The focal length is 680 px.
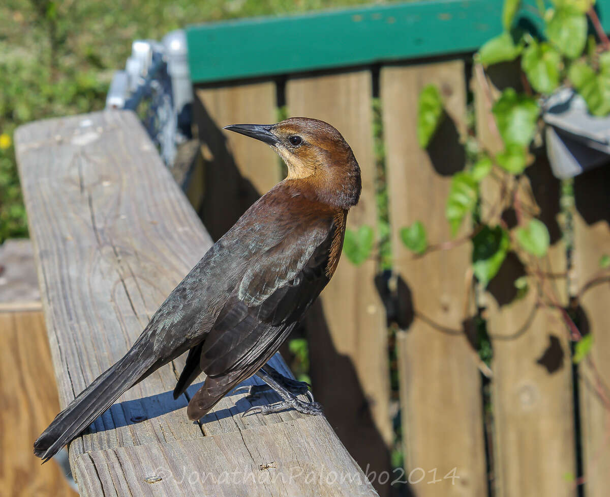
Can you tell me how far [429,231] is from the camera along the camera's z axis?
11.5 feet

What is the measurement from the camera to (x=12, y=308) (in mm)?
2596

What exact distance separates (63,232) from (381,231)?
233 centimetres

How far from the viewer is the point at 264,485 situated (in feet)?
4.25

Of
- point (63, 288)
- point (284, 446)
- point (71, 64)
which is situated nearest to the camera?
point (284, 446)

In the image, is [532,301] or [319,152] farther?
[532,301]

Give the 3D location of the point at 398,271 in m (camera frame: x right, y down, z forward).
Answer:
(0.49, 0.12, 3.54)

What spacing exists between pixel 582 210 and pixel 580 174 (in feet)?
0.65

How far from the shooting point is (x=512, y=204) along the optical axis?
3461mm

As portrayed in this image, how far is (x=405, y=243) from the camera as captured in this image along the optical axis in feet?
11.2

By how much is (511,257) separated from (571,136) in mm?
698

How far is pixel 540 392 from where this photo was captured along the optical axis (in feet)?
11.9

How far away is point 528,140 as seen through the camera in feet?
10.3

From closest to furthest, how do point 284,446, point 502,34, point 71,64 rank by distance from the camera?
point 284,446, point 502,34, point 71,64

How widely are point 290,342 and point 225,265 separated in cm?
211

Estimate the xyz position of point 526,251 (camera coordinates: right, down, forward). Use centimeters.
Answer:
(113, 2, 347)

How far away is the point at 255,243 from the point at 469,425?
217cm

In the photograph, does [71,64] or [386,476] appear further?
[71,64]

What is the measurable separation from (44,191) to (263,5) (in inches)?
226

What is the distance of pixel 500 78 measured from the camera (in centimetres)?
339

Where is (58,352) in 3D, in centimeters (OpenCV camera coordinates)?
(-64, 27, 177)

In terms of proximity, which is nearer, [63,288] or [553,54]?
[63,288]

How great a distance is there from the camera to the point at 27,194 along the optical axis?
257 cm
